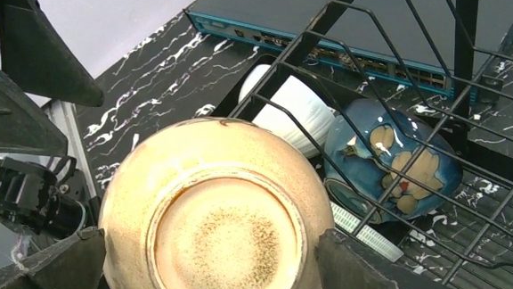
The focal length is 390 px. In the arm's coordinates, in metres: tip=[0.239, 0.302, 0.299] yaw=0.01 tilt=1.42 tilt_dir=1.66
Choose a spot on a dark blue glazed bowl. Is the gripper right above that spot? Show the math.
Dark blue glazed bowl: at (389, 133)
Spot straight below the gripper: (208, 236)
Offset right in the picture ≈ 0.082 m
Offset up in the picture ≈ 0.130 m
Picture right, in the arm's axes = (cos(yaw), sin(yaw)) = (cos(0.01), sin(0.01)) = (1.000, 0.010)
Picture up, in the arm's axes = (-sin(yaw), cos(yaw)) = (-0.010, 1.000)
Move = offset right × picture right + offset up × picture up = 0.082 × (1.000, 0.010) + 0.130 × (-0.010, 1.000) = (0.081, 0.131) m
Target = tip + move = (0.239, 0.302) + (0.081, 0.131) = (0.320, 0.433) m
Distance to move = √(0.081² + 0.131²) = 0.154 m
Lined up (within 0.02 m)? 0.154 ≥ 0.02, so no
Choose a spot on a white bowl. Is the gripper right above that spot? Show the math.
White bowl: at (295, 96)
Spot straight below the gripper: (208, 236)
Offset right in the picture ≈ 0.008 m
Offset up in the picture ≈ 0.217 m
Picture right, in the arm's axes = (cos(yaw), sin(yaw)) = (cos(0.01), sin(0.01)) = (1.000, 0.010)
Picture up, in the arm's axes = (-sin(yaw), cos(yaw)) = (-0.010, 1.000)
Move = offset right × picture right + offset up × picture up = 0.008 × (1.000, 0.010) + 0.217 × (-0.010, 1.000) = (0.006, 0.217) m
Target = tip + move = (0.239, 0.302) + (0.006, 0.217) = (0.245, 0.519) m
Distance to move = √(0.006² + 0.217²) = 0.217 m
Lined up (within 0.02 m)? 0.217 ≥ 0.02, so no
